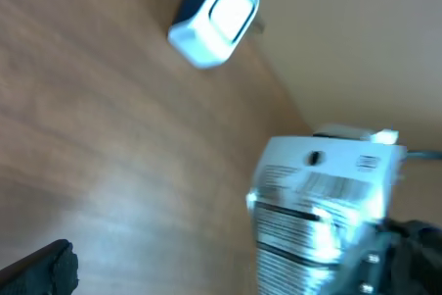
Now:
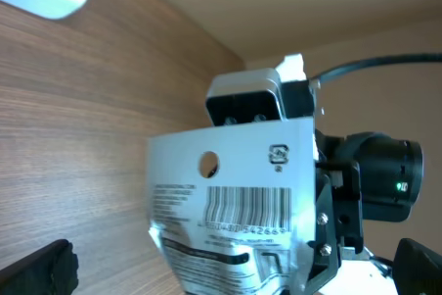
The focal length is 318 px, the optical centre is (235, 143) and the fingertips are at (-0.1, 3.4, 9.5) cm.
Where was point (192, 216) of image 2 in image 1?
[291, 186]
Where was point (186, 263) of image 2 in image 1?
[272, 218]
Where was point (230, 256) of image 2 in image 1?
[311, 214]
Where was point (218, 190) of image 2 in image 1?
[316, 174]
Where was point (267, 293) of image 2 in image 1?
[321, 254]
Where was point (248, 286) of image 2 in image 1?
[314, 240]
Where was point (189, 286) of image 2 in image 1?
[262, 240]
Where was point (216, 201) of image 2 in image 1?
[313, 180]
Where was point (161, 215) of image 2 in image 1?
[265, 183]
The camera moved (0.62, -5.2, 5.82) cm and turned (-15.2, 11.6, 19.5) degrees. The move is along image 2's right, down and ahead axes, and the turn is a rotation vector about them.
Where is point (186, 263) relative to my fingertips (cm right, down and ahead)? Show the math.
In image 1: (272, 218)
Lens distortion: small
With the camera's turn undone = (272, 218) rotated by (15.2, -11.6, -19.5) degrees = (216, 128)
Shift in y = 128 - 263 = -135 px
Pixels from centre = 128 - 143 = -15 px
Depth = (focal length * move down - pixels from centre * move ahead) / shift = (318 * (-5.2) - (-15) * 5.82) / (-135) = (-1653.6 - (-87.3)) / (-135) = -1566.3 / (-135) = 11.6 cm
Right of the camera = (x - centre x) * depth / focal length = (186 - 235) * 11.6 / 318 = -1.8 cm
Down from the camera = (y - centre y) * depth / focal length = (263 - 143) * 11.6 / 318 = 4.4 cm
From the fingertips = (right, down, depth) - fingertips = (-1.8, 4.4, 11.6) - (-0.1, 3.4, 9.5) = (-1.7, 1.0, 2.1) cm
Between the fingers? no
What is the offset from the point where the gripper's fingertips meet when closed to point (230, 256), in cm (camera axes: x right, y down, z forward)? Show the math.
In image 1: (311, 214)
Lens distortion: small
With the camera's turn undone = (311, 214) rotated by (15.2, -11.6, -19.5) degrees = (250, 112)
Shift in y = 112 - 256 = -144 px
Pixels from centre = 112 - 143 = -31 px
Depth = (focal length * move down - pixels from centre * move ahead) / shift = (318 * (-5.2) - (-31) * 5.82) / (-144) = (-1653.6 - (-180.42)) / (-144) = -1473.18 / (-144) = 10.2 cm
Right of the camera = (x - centre x) * depth / focal length = (230 - 235) * 10.2 / 318 = -0.2 cm
Down from the camera = (y - centre y) * depth / focal length = (256 - 143) * 10.2 / 318 = 3.6 cm
From the fingertips = (right, down, depth) - fingertips = (-0.2, 3.6, 10.2) - (-0.1, 3.4, 9.5) = (-0.1, 0.2, 0.7) cm
Between the fingers? yes
